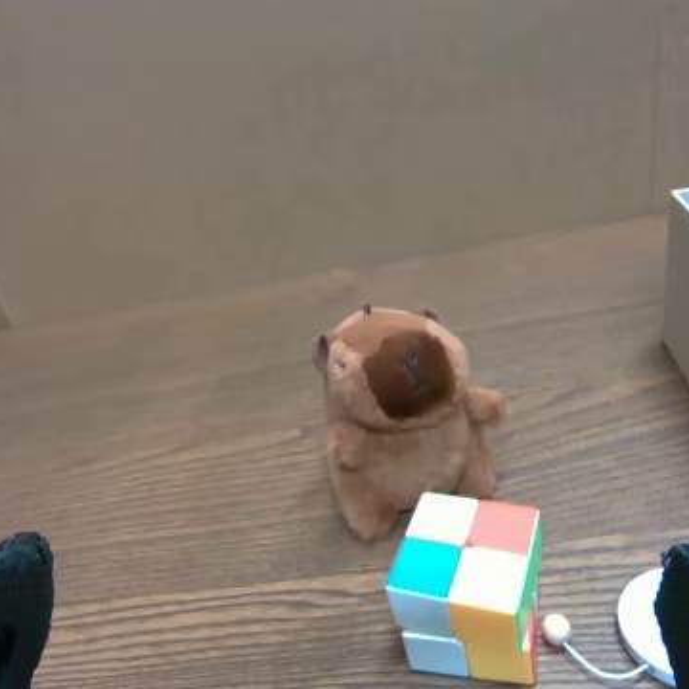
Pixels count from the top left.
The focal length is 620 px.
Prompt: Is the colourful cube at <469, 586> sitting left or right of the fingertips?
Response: Right, no doubt.

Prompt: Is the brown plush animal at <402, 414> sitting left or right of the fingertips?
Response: Right, no doubt.

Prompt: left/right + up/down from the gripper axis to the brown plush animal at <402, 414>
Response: The gripper should go 1.9 centimeters right and 7.6 centimeters down.

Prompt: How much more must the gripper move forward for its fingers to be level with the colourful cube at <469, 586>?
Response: The colourful cube at <469, 586> is 9.2 centimeters ahead.

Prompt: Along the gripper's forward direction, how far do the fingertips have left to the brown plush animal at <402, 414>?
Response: About 16.4 centimeters along the axis.

